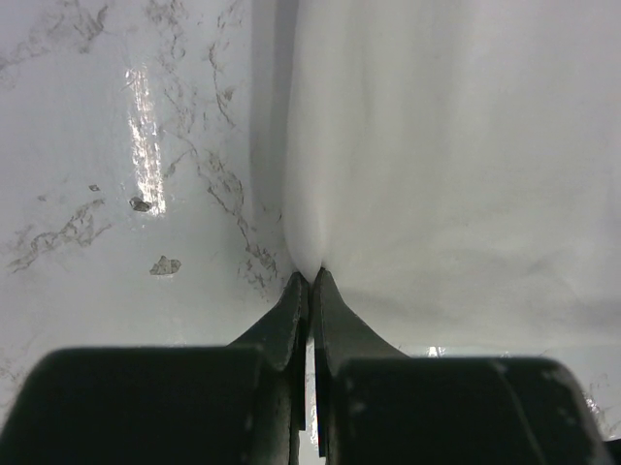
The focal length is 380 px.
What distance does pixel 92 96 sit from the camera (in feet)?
0.372

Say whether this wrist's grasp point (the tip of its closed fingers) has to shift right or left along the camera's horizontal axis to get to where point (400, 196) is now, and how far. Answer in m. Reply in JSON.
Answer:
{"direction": "right", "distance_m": 0.033}

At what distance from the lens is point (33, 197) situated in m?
0.121

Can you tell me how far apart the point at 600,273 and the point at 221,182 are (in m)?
0.175

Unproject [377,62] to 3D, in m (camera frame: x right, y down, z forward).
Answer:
(0.020, -0.056, 0.123)

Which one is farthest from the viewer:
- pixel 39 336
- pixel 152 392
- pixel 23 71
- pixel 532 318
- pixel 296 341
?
pixel 532 318

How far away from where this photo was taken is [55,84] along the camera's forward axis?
11.0 cm

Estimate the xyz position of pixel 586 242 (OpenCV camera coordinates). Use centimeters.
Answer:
(12.0, 0.4, 16.7)

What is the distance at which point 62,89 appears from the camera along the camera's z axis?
111 mm

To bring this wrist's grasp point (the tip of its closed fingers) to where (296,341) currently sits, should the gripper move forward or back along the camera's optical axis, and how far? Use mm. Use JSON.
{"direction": "back", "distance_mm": 66}

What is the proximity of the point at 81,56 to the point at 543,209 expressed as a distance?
0.174 meters

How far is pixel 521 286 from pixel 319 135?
114 mm

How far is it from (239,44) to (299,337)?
8.9 centimetres

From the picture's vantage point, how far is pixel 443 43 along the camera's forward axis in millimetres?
123

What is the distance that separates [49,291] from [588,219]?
216 mm

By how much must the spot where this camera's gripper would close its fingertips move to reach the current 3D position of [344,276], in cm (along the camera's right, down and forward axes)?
(1.3, -0.2, 0.1)

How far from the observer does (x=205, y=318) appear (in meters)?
0.151

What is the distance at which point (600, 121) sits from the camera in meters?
0.144

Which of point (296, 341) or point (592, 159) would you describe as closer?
point (296, 341)

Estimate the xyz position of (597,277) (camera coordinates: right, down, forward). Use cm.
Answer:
(13.2, 2.1, 17.7)

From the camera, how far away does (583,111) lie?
14.2 centimetres

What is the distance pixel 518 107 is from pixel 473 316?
9.0 cm

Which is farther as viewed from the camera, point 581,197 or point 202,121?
point 581,197

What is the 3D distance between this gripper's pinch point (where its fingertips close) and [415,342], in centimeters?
6.1

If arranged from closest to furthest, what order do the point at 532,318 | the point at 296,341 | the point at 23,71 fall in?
1. the point at 296,341
2. the point at 23,71
3. the point at 532,318

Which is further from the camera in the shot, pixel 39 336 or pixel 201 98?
pixel 39 336

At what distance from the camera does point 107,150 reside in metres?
0.120
